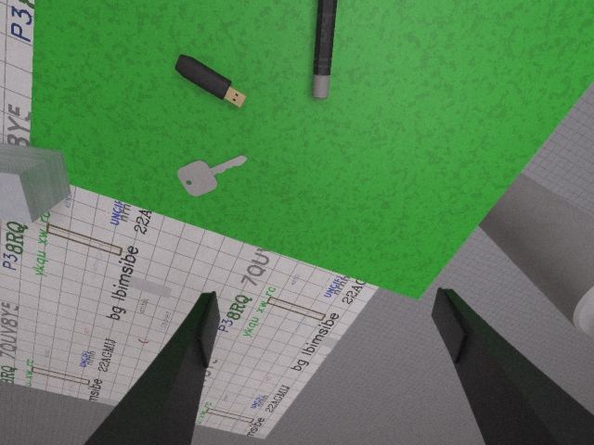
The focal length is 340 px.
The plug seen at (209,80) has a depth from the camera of 207 mm.
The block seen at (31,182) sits 211 mm from the camera.
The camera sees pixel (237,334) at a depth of 337 mm.
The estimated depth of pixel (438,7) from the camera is 199 mm.
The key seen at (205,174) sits 246 mm from the camera.
